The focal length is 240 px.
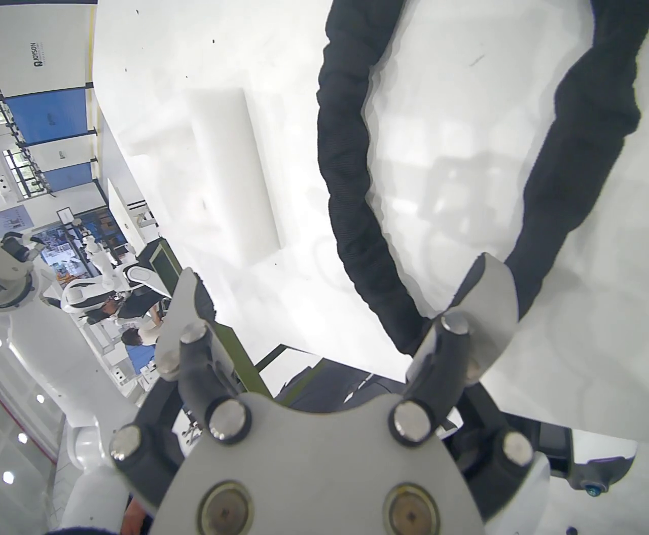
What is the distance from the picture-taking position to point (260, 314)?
0.39 m

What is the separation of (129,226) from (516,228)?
247.7 centimetres

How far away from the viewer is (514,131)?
105 millimetres

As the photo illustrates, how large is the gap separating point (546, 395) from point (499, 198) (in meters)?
0.13

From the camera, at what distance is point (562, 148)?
0.09 metres

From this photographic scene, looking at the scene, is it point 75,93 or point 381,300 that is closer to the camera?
point 381,300

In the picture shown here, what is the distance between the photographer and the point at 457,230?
0.460ft

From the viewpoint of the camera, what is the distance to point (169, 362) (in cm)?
7.8

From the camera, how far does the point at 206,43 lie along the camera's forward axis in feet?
0.67

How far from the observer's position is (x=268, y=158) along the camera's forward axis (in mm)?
219

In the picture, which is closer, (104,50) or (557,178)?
(557,178)

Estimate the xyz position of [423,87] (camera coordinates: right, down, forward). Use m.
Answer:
(0.051, -0.089, 0.121)

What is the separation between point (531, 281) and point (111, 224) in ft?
18.64

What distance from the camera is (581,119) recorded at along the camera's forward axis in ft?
0.26

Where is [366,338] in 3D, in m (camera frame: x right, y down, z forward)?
(0.043, 0.080, 0.245)

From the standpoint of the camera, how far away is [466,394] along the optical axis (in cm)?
7.7

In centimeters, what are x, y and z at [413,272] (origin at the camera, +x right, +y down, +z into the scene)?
(6.4, 1.0, 17.3)

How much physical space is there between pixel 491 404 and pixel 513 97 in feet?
0.40

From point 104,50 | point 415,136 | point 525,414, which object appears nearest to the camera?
point 415,136

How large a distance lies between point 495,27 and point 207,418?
175 mm

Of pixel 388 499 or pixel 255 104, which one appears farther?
pixel 255 104

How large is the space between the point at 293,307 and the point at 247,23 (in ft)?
0.92

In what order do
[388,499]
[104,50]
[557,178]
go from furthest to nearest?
1. [104,50]
2. [557,178]
3. [388,499]
